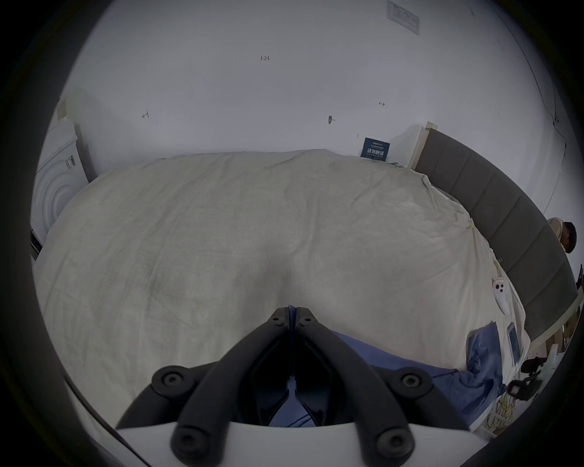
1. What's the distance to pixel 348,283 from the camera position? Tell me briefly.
The range from the camera to pixel 348,283 is 0.29 metres.
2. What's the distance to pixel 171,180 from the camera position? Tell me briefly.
The range from the camera to pixel 171,180 is 0.51 metres.
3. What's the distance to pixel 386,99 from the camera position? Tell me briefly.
The range from the camera to pixel 386,99 is 0.64 metres.
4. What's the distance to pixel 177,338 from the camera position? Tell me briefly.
The range from the camera to pixel 177,338 is 0.19 metres.
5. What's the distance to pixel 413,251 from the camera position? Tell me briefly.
The range from the camera to pixel 413,251 is 0.36 metres.
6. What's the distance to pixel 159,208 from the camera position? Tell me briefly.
The range from the camera to pixel 159,208 is 0.39 metres.
